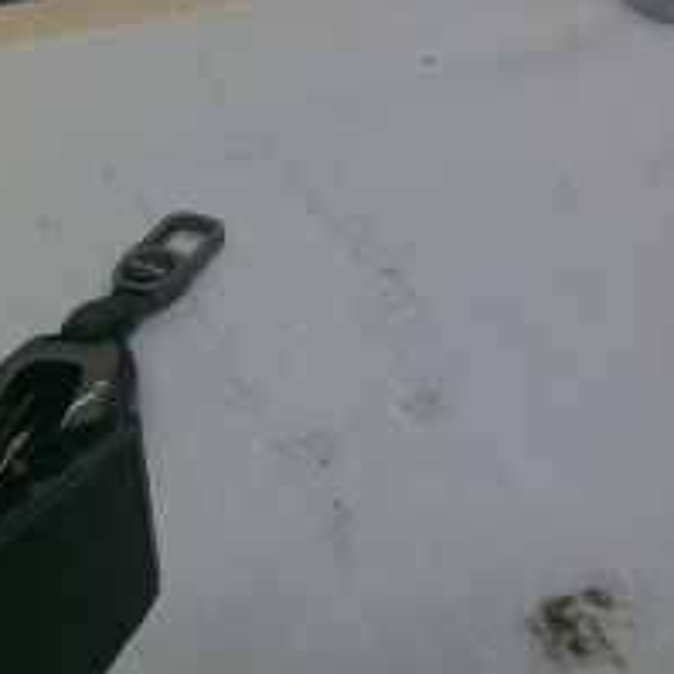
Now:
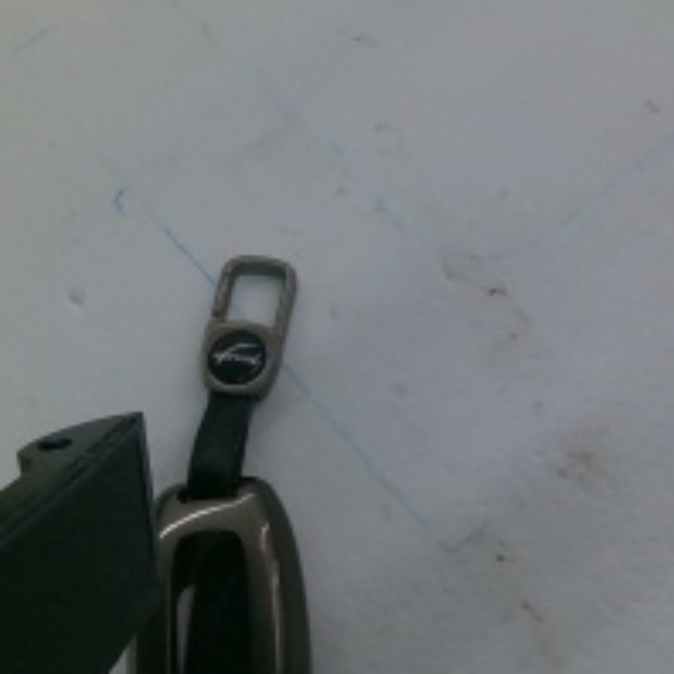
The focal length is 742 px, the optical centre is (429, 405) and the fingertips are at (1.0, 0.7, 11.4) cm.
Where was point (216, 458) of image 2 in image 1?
[90, 321]
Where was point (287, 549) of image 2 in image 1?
[125, 404]
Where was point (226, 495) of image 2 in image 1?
[88, 341]
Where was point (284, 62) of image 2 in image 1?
[274, 116]
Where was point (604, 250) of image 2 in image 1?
[495, 261]
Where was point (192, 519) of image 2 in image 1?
[48, 351]
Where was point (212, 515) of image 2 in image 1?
[66, 350]
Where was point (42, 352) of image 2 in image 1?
out of view
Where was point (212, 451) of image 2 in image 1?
[91, 317]
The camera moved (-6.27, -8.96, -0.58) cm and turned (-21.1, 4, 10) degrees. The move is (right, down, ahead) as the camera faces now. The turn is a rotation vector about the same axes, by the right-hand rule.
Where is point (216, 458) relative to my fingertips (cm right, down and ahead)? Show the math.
Match in image 1: (90, 321)
Lens distortion: small
Corrected for the turn = (90, 321) rotated by (21.1, -4, -10) degrees = (-52, 88)
Disparity in y = 88 - 458 = -370 px
Pixels from centre = 88 - 405 = -317 px
Depth = (focal length × move down - pixels from centre × move ahead) / disparity = (742 × (-8.96) - (-317) × (-0.58)) / (-370) = (-6648.32 - 183.86) / (-370) = -6832.18 / (-370) = 18.5 cm
Right of the camera = (x - centre x) × depth / focal length = (216 - 429) × 18.5 / 742 = -5.3 cm
Down from the camera = (y - centre y) × depth / focal length = (458 - 405) × 18.5 / 742 = 1.3 cm
Offset = (right, down, depth) - fingertips = (-5.3, 1.3, 18.5) - (1.0, 0.7, 11.4) = (-6.3, 0.6, 7.1) cm
Would the fingertips close on that exact spot? no
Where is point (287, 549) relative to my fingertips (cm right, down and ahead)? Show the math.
Match in image 1: (125, 404)
Lens distortion: small
Corrected for the turn = (125, 404) rotated by (21.1, -4, -10) degrees = (22, 179)
Disparity in y = 179 - 549 = -370 px
Pixels from centre = 179 - 405 = -226 px
Depth = (focal length × move down - pixels from centre × move ahead) / disparity = (742 × (-8.96) - (-226) × (-0.58)) / (-370) = (-6648.32 - 131.08) / (-370) = -6779.4 / (-370) = 18.3 cm
Right of the camera = (x - centre x) × depth / focal length = (287 - 429) × 18.3 / 742 = -3.5 cm
Down from the camera = (y - centre y) × depth / focal length = (549 - 405) × 18.3 / 742 = 3.6 cm
Offset = (right, down, depth) - fingertips = (-3.5, 3.6, 18.3) - (1.0, 0.7, 11.4) = (-4.5, 2.9, 6.9) cm
Would the fingertips close on that exact spot? no
